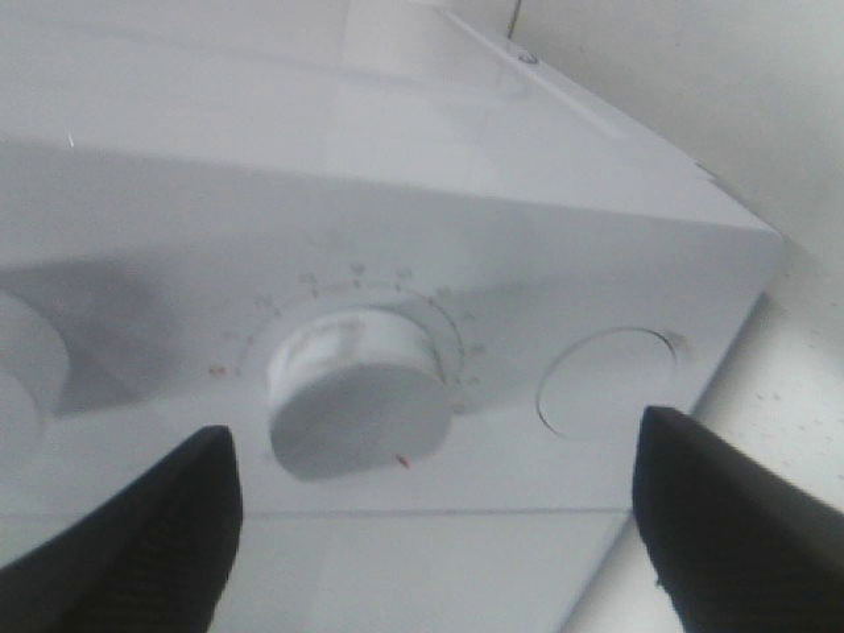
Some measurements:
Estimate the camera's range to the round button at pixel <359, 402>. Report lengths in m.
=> about 0.123 metres
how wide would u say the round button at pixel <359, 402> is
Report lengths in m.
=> about 0.033 metres
